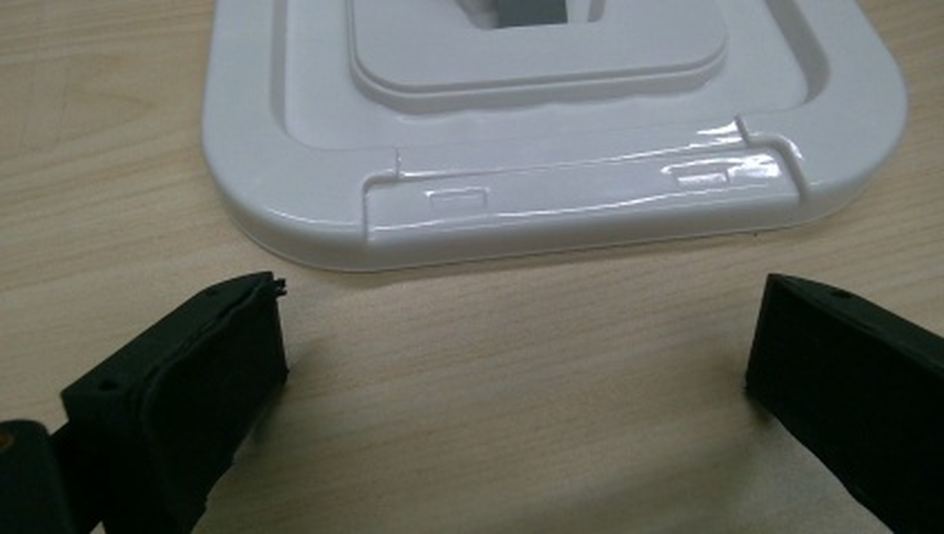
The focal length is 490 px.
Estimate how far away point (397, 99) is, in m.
0.117
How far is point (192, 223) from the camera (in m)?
0.113
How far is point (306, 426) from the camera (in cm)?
9.3
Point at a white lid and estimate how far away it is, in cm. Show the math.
Position in the image: (535, 123)
Edges: (203, 135), (900, 135)
Size in pixels = 900 - 203 = 697 px
Physical size ≈ 15.8 cm
Distance from the camera = focal length · physical size / size in pixels = 490 · 15.8 / 697 = 11.1 cm
